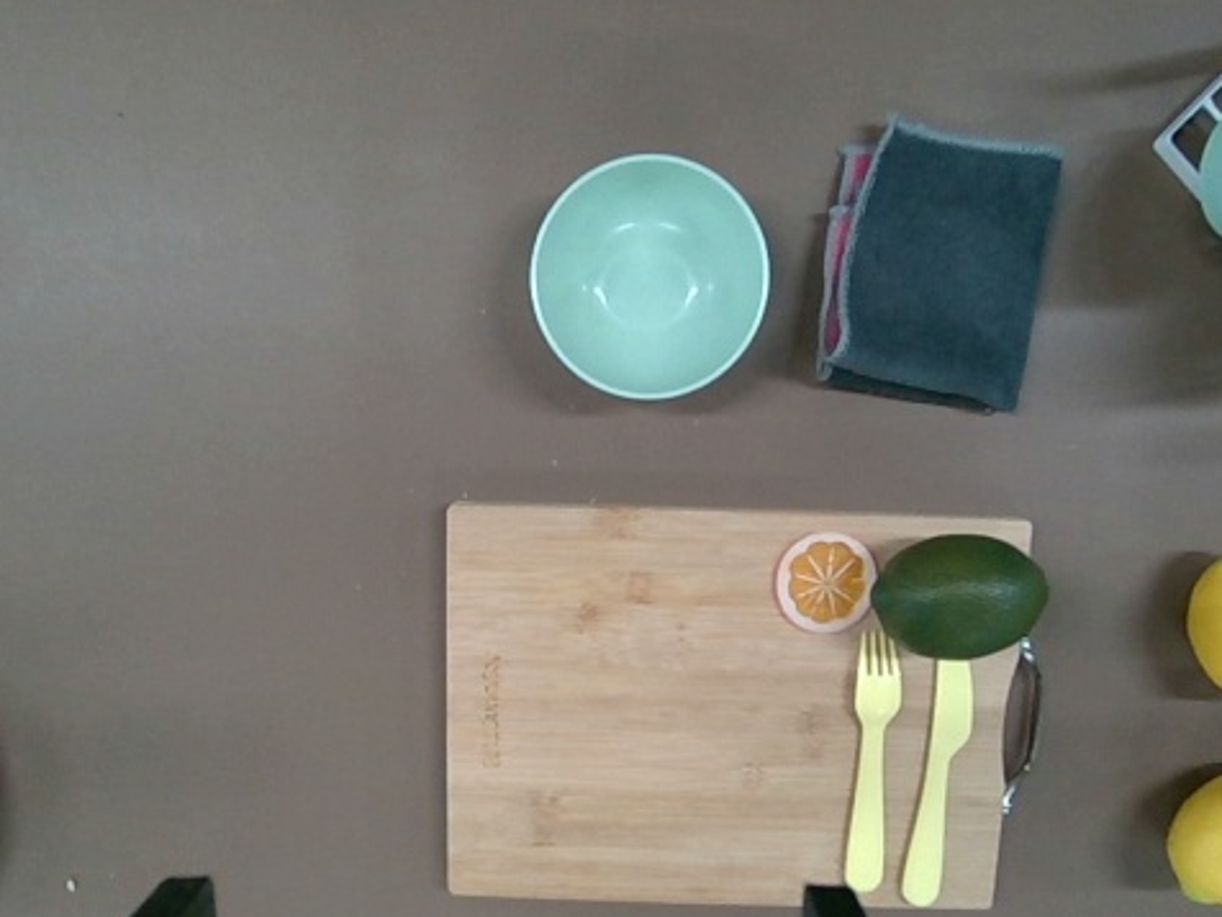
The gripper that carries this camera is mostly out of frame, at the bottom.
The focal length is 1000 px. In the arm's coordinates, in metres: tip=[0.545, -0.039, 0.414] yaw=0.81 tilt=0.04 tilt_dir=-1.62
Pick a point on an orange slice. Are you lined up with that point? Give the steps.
Orange slice: pixel (825, 574)
Spot straight below the gripper: (580, 550)
Gap right in the picture ≈ 0.138 m
Gap up in the picture ≈ -0.014 m
Picture right, in the arm's axes = (cos(yaw), sin(yaw)) = (cos(0.81), sin(0.81)) = (0.689, 0.724)
Picture up, in the arm's axes = (-sin(yaw), cos(yaw)) = (-0.724, 0.689)
Move = gap right × picture right + gap up × picture up = 0.138 × (0.689, 0.724) + (-0.014) × (-0.724, 0.689) = (0.105, 0.090) m
Target = tip + move = (0.545, -0.039) + (0.105, 0.090) = (0.650, 0.051) m
Length of the move = √(0.105² + 0.090²) = 0.138 m
Lined up (within 0.02 m)? 0.138 ≥ 0.02, so no
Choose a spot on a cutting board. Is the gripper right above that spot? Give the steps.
Cutting board: pixel (655, 735)
Spot straight below the gripper: (580, 550)
Gap right in the picture ≈ 0.043 m
Gap up in the picture ≈ -0.111 m
Picture right, in the arm's axes = (cos(yaw), sin(yaw)) = (cos(0.81), sin(0.81)) = (0.689, 0.724)
Picture up, in the arm's axes = (-sin(yaw), cos(yaw)) = (-0.724, 0.689)
Move = gap right × picture right + gap up × picture up = 0.043 × (0.689, 0.724) + (-0.111) × (-0.724, 0.689) = (0.110, -0.045) m
Target = tip + move = (0.545, -0.039) + (0.110, -0.045) = (0.655, -0.084) m
Length of the move = √(0.110² + (-0.045)²) = 0.119 m
Lined up (within 0.02 m)? 0.119 ≥ 0.02, so no
